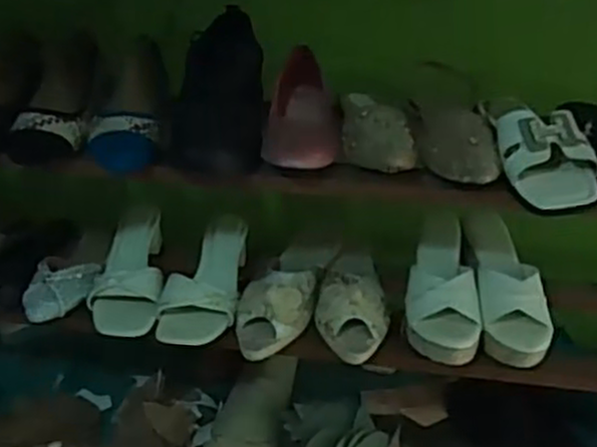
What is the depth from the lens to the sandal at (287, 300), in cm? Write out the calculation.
Edges: (304, 239), (253, 361)
Physical size across the line of sight ~ 17.0 cm
Size in pixels = sqrt((304 - 253)**2 + (361 - 239)**2) = 132 px
Focal length ~ 780 px
Depth = focal length * physical size / size in pixels = 780 * 17.0 / 132 = 100.5 cm
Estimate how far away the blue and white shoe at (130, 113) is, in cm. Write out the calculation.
Edges: (158, 47), (102, 168)
Physical size across the line of sight ~ 15.4 cm
Size in pixels = sqrt((158 - 102)**2 + (168 - 47)**2) = 133 px
Depth = focal length * physical size / size in pixels = 780 * 15.4 / 133 = 90.3 cm
